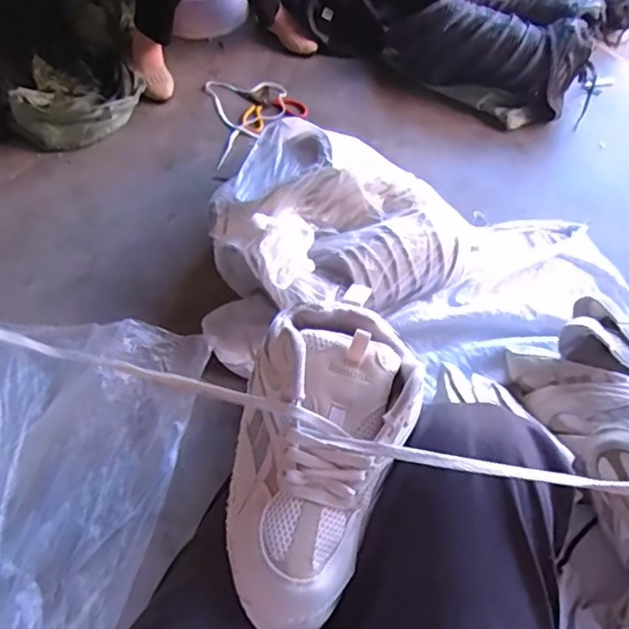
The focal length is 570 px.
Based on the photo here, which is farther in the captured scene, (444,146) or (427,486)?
(444,146)

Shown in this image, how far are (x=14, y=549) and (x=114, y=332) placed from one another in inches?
13.83

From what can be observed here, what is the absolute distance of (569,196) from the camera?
1.305 metres

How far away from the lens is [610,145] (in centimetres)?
138.0

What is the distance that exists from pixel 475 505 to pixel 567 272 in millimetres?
890

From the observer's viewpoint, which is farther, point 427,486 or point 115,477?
point 115,477

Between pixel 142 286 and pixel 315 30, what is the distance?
0.901m

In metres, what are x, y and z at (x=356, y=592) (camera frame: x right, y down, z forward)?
(0.029, 0.188, 0.387)

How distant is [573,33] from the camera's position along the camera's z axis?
1.287 meters

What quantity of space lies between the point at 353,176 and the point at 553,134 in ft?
2.266

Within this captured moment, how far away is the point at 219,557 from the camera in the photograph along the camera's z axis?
38.8 centimetres

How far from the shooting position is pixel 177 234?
3.746 feet

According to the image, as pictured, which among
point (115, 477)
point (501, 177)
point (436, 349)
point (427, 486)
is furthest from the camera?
point (501, 177)

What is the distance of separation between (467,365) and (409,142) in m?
0.624

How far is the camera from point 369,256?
971 millimetres

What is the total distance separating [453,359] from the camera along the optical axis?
102.1 cm

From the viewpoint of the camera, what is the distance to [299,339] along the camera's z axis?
386mm

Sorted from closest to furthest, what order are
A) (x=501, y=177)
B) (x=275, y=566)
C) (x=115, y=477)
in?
(x=275, y=566) < (x=115, y=477) < (x=501, y=177)

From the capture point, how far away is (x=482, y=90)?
138.7 cm

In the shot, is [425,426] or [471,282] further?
[471,282]

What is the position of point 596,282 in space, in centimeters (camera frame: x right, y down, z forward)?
(55.3, -6.2, 112.0)

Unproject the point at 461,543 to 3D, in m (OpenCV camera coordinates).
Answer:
(0.094, 0.147, 0.367)

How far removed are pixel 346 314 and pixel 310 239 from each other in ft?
1.915
